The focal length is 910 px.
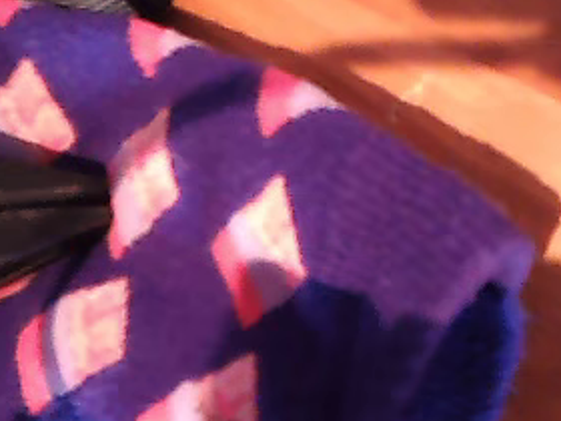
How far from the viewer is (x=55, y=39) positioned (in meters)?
0.145

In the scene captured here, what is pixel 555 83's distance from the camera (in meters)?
0.121

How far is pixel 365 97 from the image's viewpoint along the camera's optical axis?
0.137 metres

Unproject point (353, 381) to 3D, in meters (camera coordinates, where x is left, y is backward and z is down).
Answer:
(-0.009, -0.116, 0.022)

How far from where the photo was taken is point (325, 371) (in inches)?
4.74

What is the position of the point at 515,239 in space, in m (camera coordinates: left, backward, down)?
(-0.027, -0.107, 0.003)

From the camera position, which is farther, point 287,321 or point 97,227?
point 97,227

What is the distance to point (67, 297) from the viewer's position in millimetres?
145

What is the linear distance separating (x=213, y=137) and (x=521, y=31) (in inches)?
1.75

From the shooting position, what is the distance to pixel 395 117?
135 mm

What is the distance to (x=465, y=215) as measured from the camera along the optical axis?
10.8 cm

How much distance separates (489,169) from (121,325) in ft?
0.196

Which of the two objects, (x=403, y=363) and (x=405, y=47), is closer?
(x=403, y=363)

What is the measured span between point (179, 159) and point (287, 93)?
0.020 meters

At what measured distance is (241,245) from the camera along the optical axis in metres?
0.129

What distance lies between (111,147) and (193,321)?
0.106 feet

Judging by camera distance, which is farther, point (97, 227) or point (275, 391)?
point (97, 227)

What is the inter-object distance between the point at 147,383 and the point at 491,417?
5.1 centimetres

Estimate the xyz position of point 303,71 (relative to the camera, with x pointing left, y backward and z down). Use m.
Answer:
(-0.004, -0.144, -0.022)

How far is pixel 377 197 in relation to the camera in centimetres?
11.6
